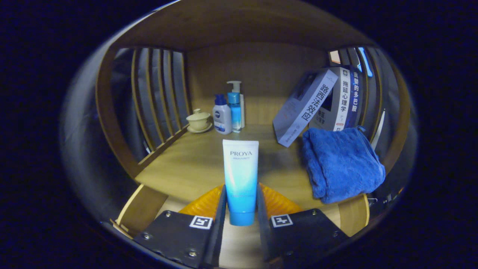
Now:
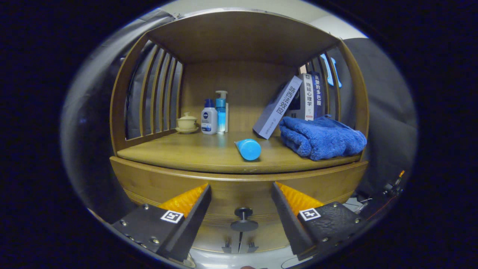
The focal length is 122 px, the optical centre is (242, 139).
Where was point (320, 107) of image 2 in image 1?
[354, 114]
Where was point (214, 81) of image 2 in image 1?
[224, 67]
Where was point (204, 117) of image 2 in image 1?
[216, 116]
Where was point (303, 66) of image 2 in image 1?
[335, 52]
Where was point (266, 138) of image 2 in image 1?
[286, 146]
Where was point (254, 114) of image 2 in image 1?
[275, 106]
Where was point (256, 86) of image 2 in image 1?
[277, 72]
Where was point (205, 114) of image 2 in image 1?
[217, 113]
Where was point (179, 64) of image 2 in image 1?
[176, 55]
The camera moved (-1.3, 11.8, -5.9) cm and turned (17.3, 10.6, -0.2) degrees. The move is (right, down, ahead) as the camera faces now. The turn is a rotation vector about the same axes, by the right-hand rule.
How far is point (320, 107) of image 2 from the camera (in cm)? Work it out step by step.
Same point in image 1: (354, 114)
Lens distortion: too large to triangulate
Depth by eye ≈ 32.5 cm
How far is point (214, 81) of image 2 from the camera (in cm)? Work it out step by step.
Same point in image 1: (224, 67)
Lens distortion: too large to triangulate
Depth by eye ≈ 47.0 cm
